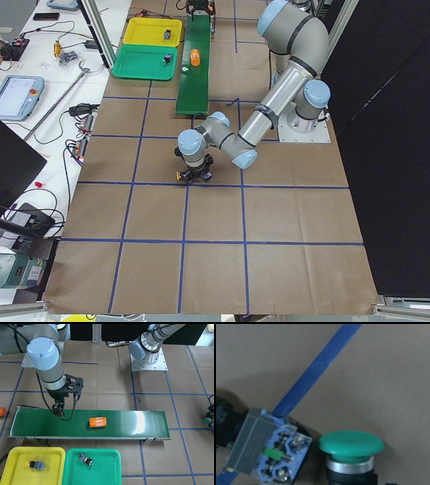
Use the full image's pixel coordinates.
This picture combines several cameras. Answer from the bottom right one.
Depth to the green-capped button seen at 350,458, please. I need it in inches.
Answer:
5.0in
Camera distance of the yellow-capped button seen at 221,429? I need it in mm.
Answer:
116mm
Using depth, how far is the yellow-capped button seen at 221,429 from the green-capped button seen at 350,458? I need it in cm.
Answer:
7.2cm
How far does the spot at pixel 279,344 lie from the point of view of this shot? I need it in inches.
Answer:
5.6in
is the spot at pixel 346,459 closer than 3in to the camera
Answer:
No
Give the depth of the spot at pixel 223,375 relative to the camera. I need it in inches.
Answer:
5.5in
